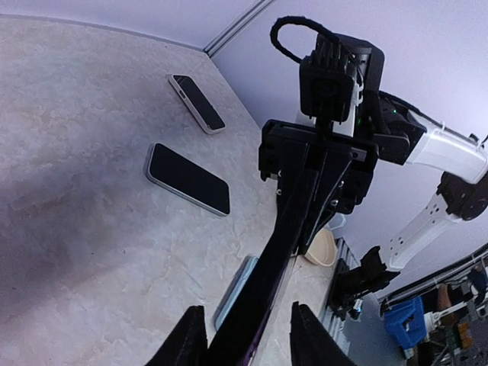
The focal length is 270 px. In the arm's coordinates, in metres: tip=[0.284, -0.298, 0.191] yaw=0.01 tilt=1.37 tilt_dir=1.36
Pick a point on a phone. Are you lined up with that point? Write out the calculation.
Phone: at (170, 171)
Where the gripper would land, going straight down: (248, 316)
Offset right in the picture ≈ 0.026 m, after correcting for the viewing angle (in raw pixels, the point is left of the landing spot)
Offset up in the picture ≈ 0.251 m
Picture right, in the arm's axes = (cos(yaw), sin(yaw)) = (cos(0.01), sin(0.01)) = (1.000, 0.010)
Picture up, in the arm's axes = (-sin(yaw), cos(yaw)) = (-0.010, 1.000)
Move = offset right × picture right + offset up × picture up = 0.026 × (1.000, 0.010) + 0.251 × (-0.010, 1.000) = (0.023, 0.251) m
New position = tip + move = (0.284, -0.298) + (0.023, 0.251) = (0.307, -0.047) m
Length of the move = √(0.023² + 0.251²) = 0.252 m
Lined up (within 0.02 m)? 0.252 ≥ 0.02, so no
